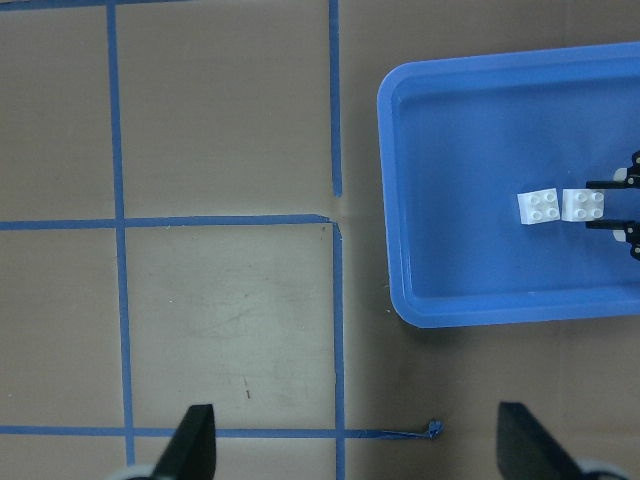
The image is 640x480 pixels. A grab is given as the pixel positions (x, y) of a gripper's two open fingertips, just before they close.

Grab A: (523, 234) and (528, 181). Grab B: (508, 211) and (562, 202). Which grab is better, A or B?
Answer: A

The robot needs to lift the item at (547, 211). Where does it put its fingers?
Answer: [[521, 239], [548, 175]]

